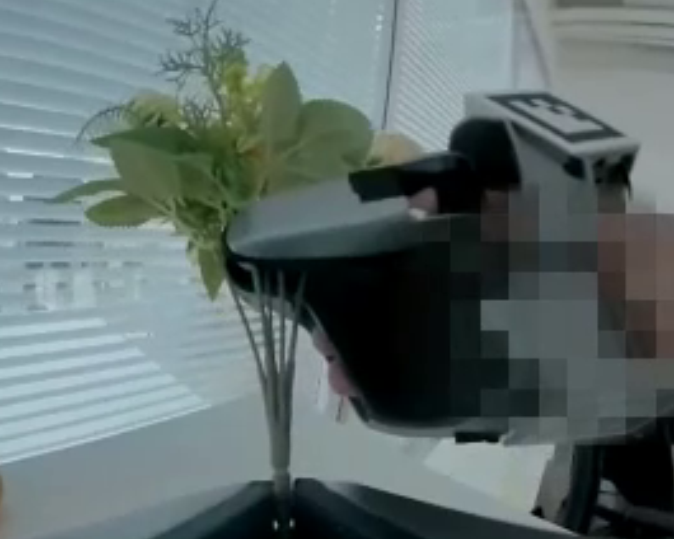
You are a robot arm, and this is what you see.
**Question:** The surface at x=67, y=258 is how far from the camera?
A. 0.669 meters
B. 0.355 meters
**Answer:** B

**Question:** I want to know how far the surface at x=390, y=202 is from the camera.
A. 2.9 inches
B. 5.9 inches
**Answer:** B

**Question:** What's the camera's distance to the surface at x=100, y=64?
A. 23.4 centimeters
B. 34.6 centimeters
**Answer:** B

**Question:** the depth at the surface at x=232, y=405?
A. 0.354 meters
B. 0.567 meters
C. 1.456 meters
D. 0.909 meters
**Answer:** B

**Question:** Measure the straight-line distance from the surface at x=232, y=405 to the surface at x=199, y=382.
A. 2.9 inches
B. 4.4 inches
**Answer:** A

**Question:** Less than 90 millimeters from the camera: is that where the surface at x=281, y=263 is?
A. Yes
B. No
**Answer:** B

